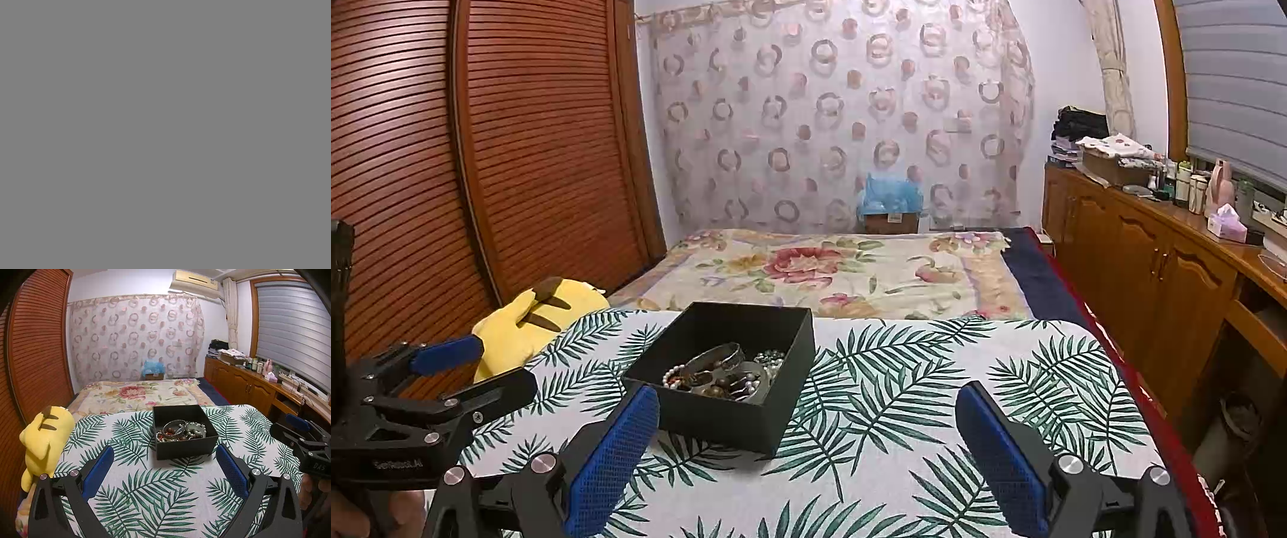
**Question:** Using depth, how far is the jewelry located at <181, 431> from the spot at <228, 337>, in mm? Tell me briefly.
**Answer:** Approximately 2298 millimeters.

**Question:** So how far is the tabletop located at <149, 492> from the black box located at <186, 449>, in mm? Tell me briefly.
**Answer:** I'd say 112 millimeters.

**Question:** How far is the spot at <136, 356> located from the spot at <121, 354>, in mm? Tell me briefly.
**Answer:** Somewhere around 264 millimeters.

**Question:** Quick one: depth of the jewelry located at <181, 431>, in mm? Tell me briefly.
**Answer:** It's roughly 276 millimeters from the lens.

